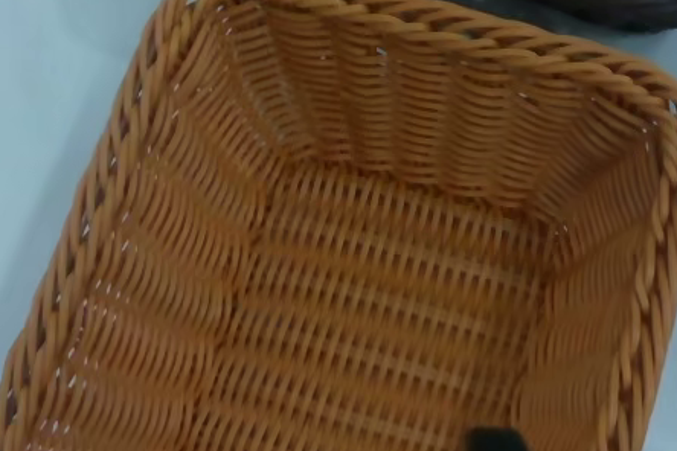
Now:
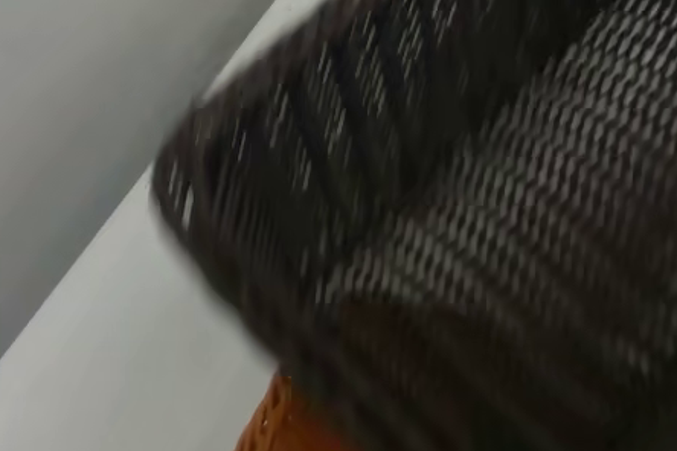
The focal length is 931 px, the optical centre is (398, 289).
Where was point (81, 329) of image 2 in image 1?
out of view
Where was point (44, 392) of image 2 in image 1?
out of view
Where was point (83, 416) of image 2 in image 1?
out of view
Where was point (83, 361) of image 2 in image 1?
out of view
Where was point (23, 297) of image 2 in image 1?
out of view
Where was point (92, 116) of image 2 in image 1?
out of view
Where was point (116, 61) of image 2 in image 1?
out of view
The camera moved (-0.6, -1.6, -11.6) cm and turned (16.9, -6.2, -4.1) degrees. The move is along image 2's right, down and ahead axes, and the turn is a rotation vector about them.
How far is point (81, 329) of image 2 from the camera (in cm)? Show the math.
Same point in image 1: out of view, so can't triangulate
Estimated depth ≈ 62.9 cm
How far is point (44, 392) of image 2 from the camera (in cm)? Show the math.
Same point in image 1: out of view, so can't triangulate
Estimated depth ≈ 60.8 cm
